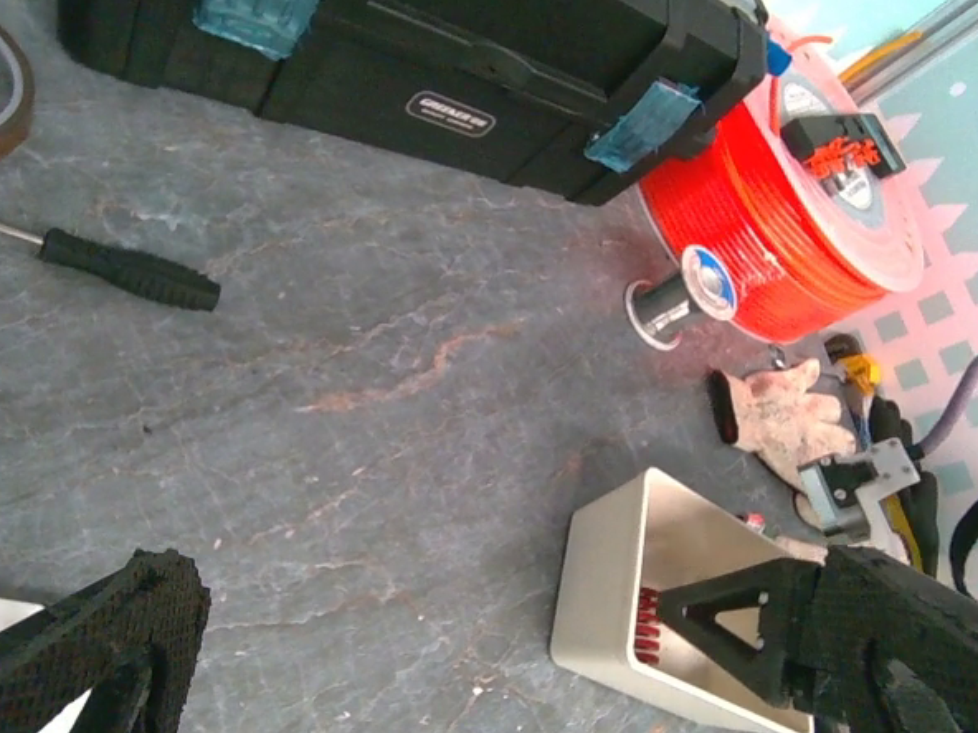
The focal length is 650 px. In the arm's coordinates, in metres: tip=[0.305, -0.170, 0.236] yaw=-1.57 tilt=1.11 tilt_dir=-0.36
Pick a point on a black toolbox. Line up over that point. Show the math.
Black toolbox: pixel (498, 81)
Going straight down, the gripper lands at: (199, 714)
Gap right in the picture ≈ 0.065 m
Gap up in the picture ≈ 0.328 m
Picture right, in the arm's axes = (cos(yaw), sin(yaw)) = (cos(-1.57), sin(-1.57)) = (0.001, -1.000)
Picture up, in the arm's axes = (-sin(yaw), cos(yaw)) = (1.000, 0.001)
Move = gap right * picture right + gap up * picture up = 0.065 * (0.001, -1.000) + 0.328 * (1.000, 0.001) = (0.328, -0.065) m
New position = tip + move = (0.305, -0.170) + (0.328, -0.065) = (0.633, -0.235) m
Distance to move = sqrt(0.328^2 + (-0.065)^2) = 0.334 m
Lined up to begin with (within 0.02 m)? 0.334 >= 0.02, so no
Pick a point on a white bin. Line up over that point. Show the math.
White bin: pixel (678, 532)
Going straight down, the gripper lands at: (199, 714)
Gap right in the picture ≈ 0.261 m
Gap up in the picture ≈ 0.116 m
Picture right, in the arm's axes = (cos(yaw), sin(yaw)) = (cos(-1.57), sin(-1.57)) = (0.001, -1.000)
Picture up, in the arm's axes = (-sin(yaw), cos(yaw)) = (1.000, 0.001)
Move = gap right * picture right + gap up * picture up = 0.261 * (0.001, -1.000) + 0.116 * (1.000, 0.001) = (0.116, -0.261) m
New position = tip + move = (0.305, -0.170) + (0.116, -0.261) = (0.421, -0.431) m
Distance to move = sqrt(0.116^2 + (-0.261)^2) = 0.286 m
Lined up to begin with (within 0.02 m)? 0.286 >= 0.02, so no
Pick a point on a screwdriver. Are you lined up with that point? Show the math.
Screwdriver: pixel (149, 276)
Going straight down, the gripper lands at: (199, 714)
Gap right in the picture ≈ -0.069 m
Gap up in the picture ≈ 0.182 m
Picture right, in the arm's axes = (cos(yaw), sin(yaw)) = (cos(-1.57), sin(-1.57)) = (0.001, -1.000)
Picture up, in the arm's axes = (-sin(yaw), cos(yaw)) = (1.000, 0.001)
Move = gap right * picture right + gap up * picture up = -0.069 * (0.001, -1.000) + 0.182 * (1.000, 0.001) = (0.182, 0.069) m
New position = tip + move = (0.305, -0.170) + (0.182, 0.069) = (0.487, -0.101) m
Distance to move = sqrt(0.182^2 + 0.069^2) = 0.195 m
Lined up (within 0.02 m)? 0.195 >= 0.02, so no
